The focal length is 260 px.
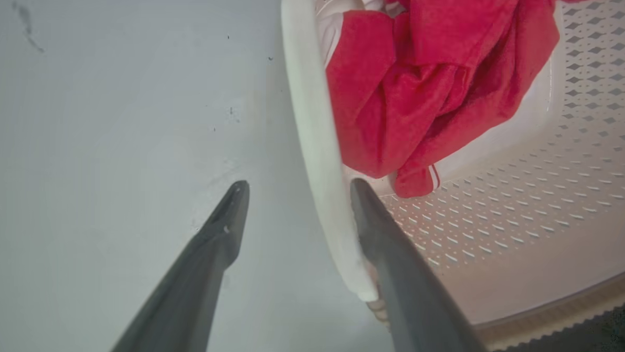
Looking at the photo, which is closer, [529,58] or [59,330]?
[529,58]

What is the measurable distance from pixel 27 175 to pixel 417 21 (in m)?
0.409

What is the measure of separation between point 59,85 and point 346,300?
0.380m

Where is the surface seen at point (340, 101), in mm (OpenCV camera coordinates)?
(23, -61, 210)

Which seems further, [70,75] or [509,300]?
[70,75]

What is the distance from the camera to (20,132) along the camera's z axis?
24.5 cm

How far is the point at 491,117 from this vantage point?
20.6 centimetres

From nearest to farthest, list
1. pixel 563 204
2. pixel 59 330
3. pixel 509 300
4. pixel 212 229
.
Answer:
pixel 212 229 < pixel 509 300 < pixel 563 204 < pixel 59 330

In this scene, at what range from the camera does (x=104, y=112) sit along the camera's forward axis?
9.63 inches

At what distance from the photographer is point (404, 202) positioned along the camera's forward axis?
10.69 inches

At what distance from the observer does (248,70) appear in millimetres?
243

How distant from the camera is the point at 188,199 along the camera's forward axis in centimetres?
27.4

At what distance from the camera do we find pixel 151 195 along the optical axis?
0.271 meters

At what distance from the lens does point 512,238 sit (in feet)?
0.672

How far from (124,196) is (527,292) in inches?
13.89

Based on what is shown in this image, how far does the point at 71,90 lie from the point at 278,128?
0.207 meters

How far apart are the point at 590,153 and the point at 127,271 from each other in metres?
0.509

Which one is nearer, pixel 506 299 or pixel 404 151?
pixel 506 299

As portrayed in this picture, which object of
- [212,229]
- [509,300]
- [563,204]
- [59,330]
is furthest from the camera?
[59,330]

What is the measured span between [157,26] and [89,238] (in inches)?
9.50

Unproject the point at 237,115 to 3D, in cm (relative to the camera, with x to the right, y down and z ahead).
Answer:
(-7.4, -6.0, 25.4)

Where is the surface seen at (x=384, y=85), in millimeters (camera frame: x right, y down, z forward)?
(59, -74, 211)

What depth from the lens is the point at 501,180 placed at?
0.269 metres
